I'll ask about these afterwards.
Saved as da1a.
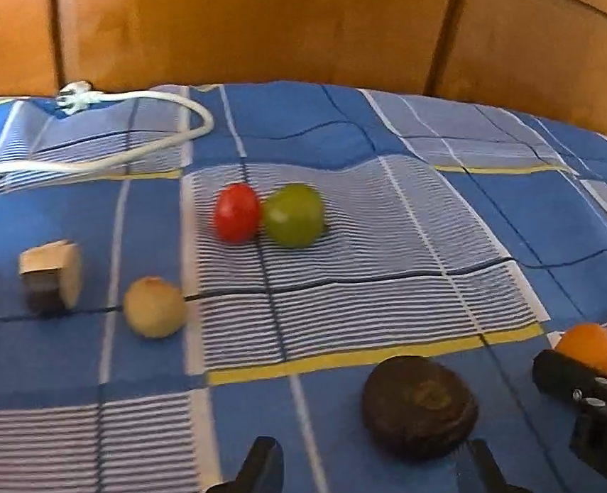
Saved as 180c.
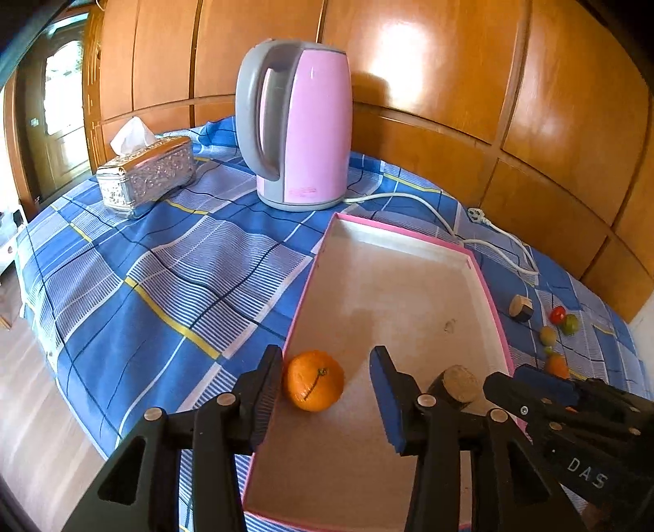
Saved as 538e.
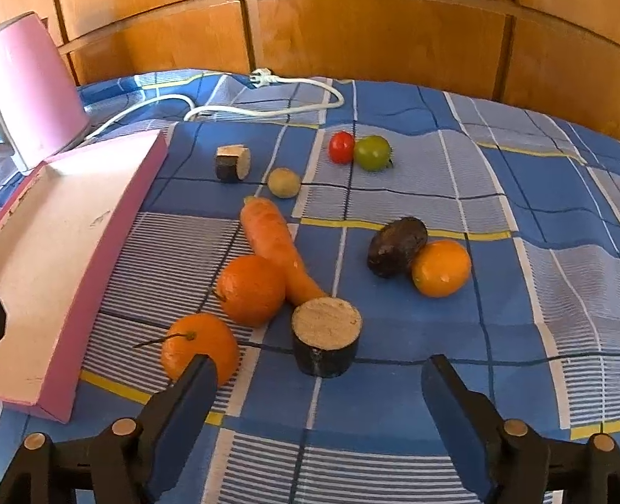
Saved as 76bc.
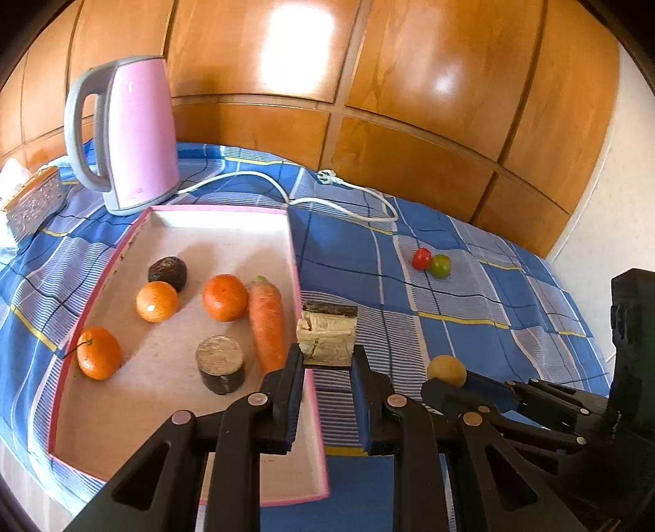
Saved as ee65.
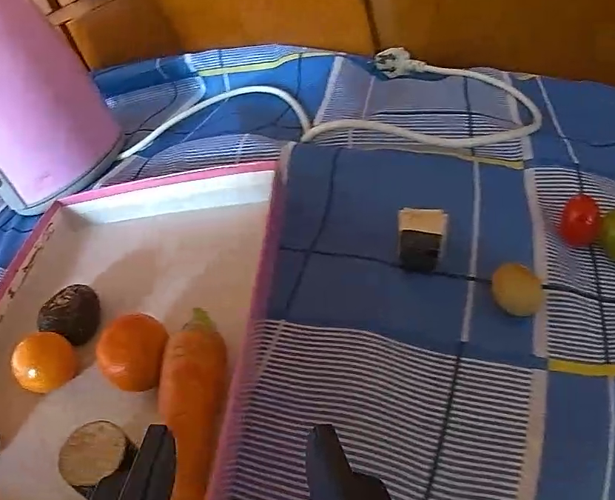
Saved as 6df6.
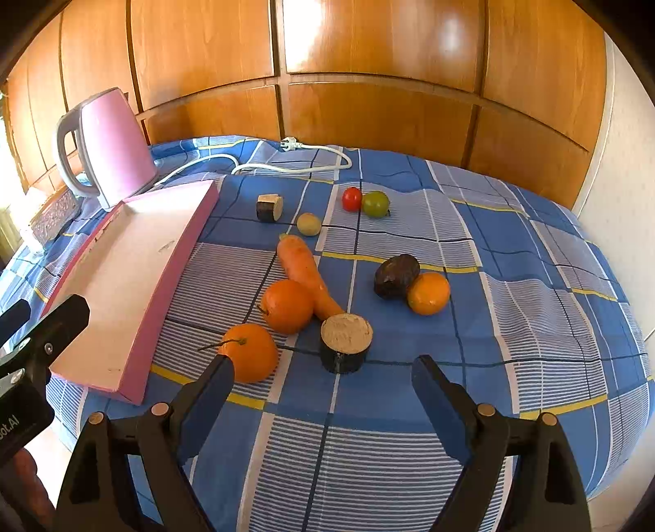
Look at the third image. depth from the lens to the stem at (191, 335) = 15.1 cm.
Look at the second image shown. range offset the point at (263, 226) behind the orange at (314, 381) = 17.2 cm.
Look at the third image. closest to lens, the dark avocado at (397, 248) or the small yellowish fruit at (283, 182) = The dark avocado.
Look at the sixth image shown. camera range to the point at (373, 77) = 34.1 cm.
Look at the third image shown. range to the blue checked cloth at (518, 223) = 24.2 cm.
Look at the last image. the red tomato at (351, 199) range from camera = 28.9 cm.
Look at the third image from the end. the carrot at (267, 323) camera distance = 18.3 cm.
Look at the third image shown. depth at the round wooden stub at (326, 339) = 15.5 cm.
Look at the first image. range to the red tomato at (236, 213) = 22.1 cm.
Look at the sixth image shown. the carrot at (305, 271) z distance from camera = 20.3 cm.
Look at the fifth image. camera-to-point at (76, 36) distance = 49.9 cm.
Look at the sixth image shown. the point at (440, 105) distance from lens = 35.4 cm.
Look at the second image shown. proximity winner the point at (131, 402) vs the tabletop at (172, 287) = The point at (131, 402).
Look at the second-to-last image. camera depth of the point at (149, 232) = 31.1 cm.
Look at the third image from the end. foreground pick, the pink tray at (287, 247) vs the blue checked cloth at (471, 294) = The pink tray.
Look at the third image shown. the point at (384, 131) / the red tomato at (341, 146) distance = 8.1 cm.
